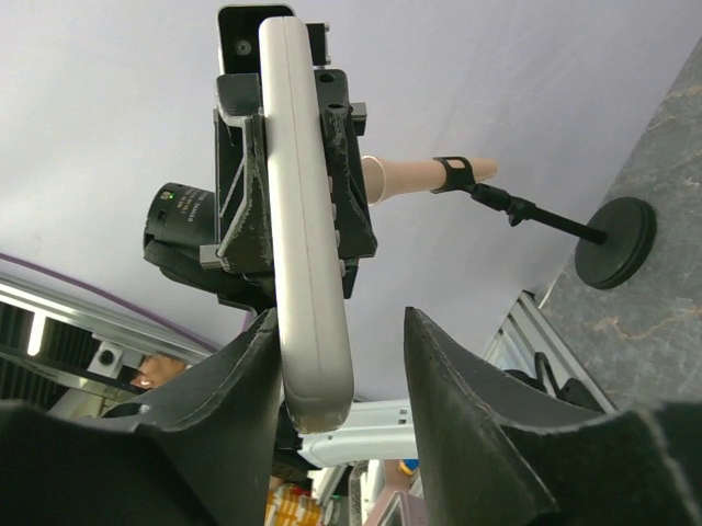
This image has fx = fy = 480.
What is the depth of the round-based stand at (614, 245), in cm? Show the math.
Physical size ≈ 10.9 cm
Endpoints: (594, 286), (638, 199)
Size in pixels = √((638 - 594)² + (286 - 199)²) = 97 px
Depth = focal length · physical size / size in pixels = 480 · 10.9 / 97 = 53.9 cm
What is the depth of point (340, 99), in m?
0.22
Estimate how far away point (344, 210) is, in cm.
16.6
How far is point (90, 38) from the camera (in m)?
0.61
